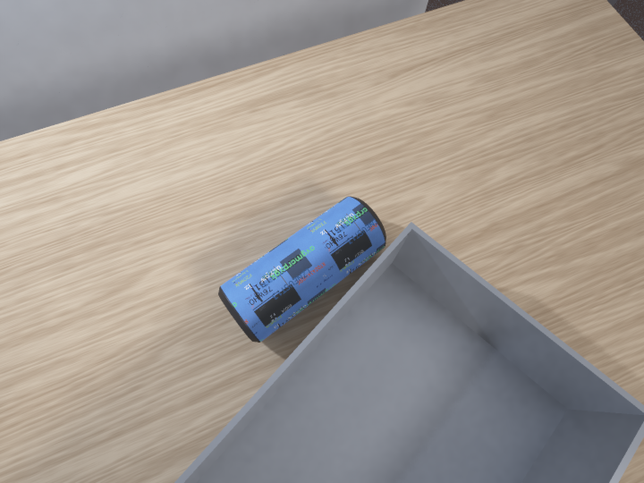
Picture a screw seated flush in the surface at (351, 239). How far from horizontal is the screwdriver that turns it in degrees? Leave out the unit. 66
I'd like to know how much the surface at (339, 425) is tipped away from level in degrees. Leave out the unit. 0
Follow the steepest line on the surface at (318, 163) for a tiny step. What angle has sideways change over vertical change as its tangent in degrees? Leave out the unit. 90
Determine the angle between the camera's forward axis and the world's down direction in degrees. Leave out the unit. 20
